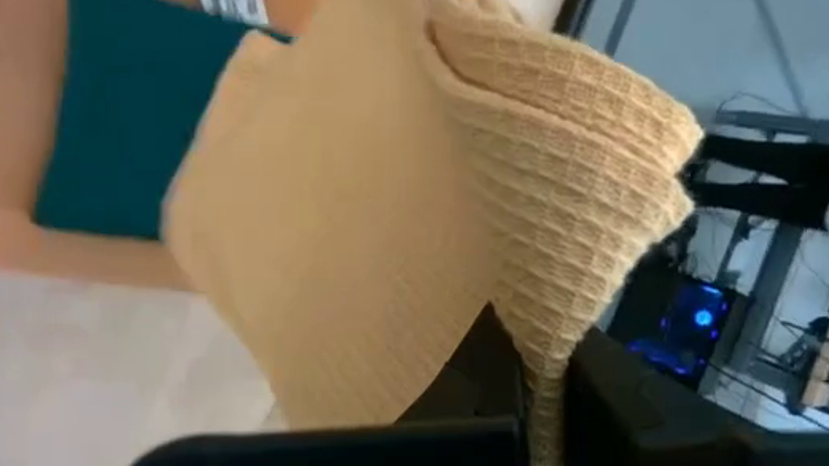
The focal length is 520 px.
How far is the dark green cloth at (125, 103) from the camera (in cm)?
26.7
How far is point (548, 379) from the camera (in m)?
0.083
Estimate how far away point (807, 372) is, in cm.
251.8
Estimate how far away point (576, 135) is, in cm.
8.1
